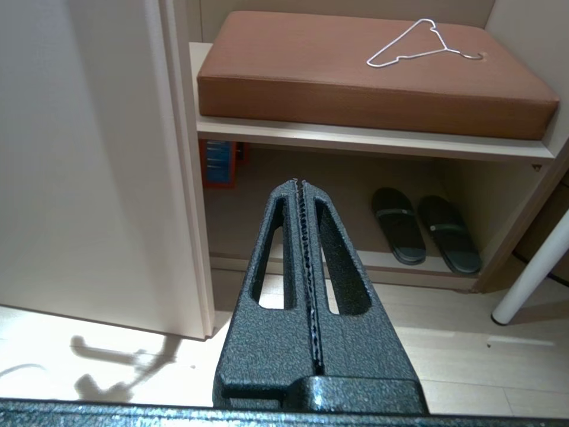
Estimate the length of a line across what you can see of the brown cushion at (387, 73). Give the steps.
Physical size ≈ 66.0 cm
Opposite edges: (204, 60), (547, 86)
Apparent size = √((547 - 204)² + (86 - 60)²) = 344 px
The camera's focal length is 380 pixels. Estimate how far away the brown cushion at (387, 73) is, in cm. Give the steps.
Depth = focal length · physical size / apparent size = 380 · 66.0 / 344 = 72.9 cm
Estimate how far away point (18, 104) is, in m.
0.54
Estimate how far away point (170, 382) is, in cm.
81.9
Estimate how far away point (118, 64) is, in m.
0.47
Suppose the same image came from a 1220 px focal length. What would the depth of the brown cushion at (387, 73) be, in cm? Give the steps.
Depth = focal length · physical size / apparent size = 1220 · 66.0 / 344 = 234.1 cm
